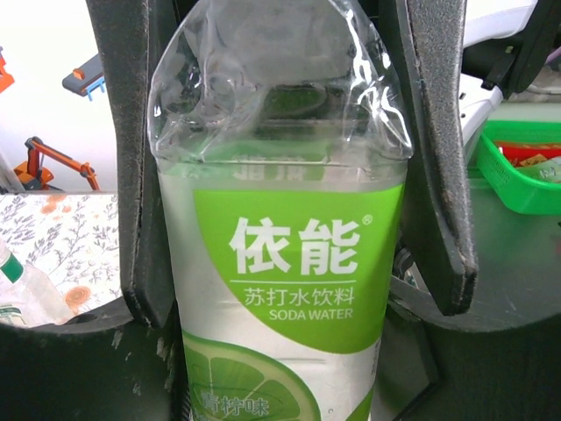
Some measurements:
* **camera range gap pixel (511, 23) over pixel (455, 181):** 25 cm
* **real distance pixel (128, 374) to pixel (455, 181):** 7 cm
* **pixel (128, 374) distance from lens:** 7 cm
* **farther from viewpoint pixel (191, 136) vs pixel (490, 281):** Pixel (490, 281)
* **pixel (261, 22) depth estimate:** 7 cm
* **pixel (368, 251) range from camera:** 7 cm
